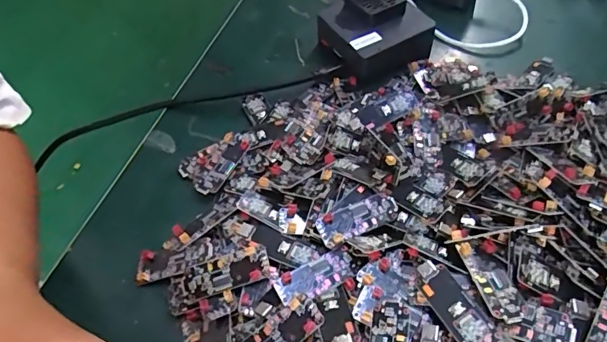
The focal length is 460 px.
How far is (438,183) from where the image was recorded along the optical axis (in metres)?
0.290

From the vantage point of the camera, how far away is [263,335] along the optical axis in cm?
24.3

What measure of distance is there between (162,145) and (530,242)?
258 mm

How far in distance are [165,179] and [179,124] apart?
0.170 feet

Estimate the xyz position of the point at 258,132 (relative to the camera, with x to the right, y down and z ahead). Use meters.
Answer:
(-0.033, -0.029, 0.341)

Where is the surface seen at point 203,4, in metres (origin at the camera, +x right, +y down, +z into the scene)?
(-0.411, -0.687, 1.905)

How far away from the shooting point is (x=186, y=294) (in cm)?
27.0

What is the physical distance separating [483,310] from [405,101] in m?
0.158

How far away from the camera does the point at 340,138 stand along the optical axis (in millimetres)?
318

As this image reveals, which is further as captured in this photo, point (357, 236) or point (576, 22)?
point (576, 22)

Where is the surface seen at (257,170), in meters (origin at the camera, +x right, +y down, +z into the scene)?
(-0.032, -0.001, 0.325)

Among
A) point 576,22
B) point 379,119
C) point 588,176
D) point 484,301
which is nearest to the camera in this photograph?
point 484,301

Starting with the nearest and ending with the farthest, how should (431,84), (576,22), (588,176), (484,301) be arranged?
(484,301) < (588,176) < (431,84) < (576,22)

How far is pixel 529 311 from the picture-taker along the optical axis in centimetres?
21.9

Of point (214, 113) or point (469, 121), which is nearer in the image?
point (469, 121)

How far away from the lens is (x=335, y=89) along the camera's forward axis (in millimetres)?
368

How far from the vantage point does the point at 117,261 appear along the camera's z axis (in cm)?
30.2

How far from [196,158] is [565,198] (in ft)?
0.806

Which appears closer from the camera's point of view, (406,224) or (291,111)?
(406,224)

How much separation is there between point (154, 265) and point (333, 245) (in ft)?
0.358

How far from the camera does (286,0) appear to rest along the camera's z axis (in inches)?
17.68

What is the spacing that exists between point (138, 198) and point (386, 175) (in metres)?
0.174

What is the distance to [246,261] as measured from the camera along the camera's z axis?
0.266 m
